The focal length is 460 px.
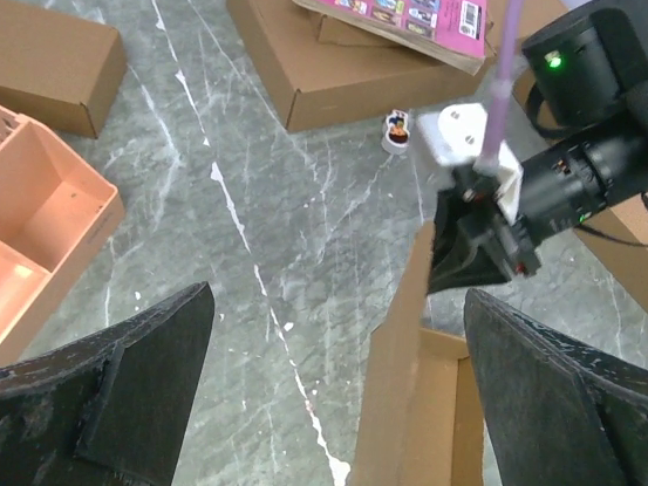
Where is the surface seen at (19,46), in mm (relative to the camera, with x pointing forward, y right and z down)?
(395, -259, -167)

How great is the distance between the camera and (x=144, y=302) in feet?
1.270

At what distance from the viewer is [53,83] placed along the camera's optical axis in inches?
15.32

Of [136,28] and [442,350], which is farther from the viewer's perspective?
[136,28]

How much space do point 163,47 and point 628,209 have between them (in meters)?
0.527

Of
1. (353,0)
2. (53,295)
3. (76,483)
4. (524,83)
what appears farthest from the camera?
(524,83)

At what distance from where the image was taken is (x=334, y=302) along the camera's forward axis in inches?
16.72

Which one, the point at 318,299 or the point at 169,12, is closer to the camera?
the point at 318,299

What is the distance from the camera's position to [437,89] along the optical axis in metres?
0.527

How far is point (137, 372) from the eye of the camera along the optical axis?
10.2 centimetres

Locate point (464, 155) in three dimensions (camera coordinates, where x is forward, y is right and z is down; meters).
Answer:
(0.247, 0.077, -0.048)

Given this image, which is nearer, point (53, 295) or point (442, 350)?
point (53, 295)

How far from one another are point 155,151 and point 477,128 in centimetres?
30.9

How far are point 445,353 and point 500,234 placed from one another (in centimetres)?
16.8

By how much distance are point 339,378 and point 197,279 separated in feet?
0.494

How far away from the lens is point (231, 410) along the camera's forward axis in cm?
37.0

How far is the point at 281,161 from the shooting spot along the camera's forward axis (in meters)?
0.470

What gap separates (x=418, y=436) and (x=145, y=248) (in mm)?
287

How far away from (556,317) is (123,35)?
54.4cm

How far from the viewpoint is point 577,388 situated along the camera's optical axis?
81mm

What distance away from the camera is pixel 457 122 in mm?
262

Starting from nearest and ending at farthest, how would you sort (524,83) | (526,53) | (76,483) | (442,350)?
(76,483) < (526,53) < (442,350) < (524,83)

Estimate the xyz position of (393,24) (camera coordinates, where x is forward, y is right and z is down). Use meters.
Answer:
(0.438, 0.067, -0.212)
